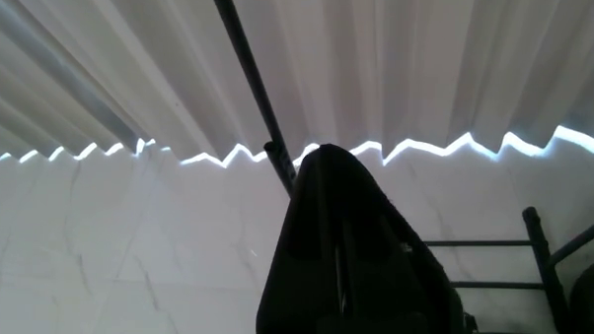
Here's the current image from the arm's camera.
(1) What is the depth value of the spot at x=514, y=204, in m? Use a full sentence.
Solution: From the lens, the spot at x=514, y=204 is about 1.16 m away.
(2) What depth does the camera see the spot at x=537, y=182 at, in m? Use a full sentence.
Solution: The distance from the camera to the spot at x=537, y=182 is 1.18 m.
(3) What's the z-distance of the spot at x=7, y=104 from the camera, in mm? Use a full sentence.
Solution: The z-distance from the camera to the spot at x=7, y=104 is 1444 mm.
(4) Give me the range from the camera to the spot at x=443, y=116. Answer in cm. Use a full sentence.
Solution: The estimated depth of the spot at x=443, y=116 from the camera is 118 cm.
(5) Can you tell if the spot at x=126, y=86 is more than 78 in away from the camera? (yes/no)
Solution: no
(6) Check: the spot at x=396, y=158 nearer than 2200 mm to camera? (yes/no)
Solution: yes
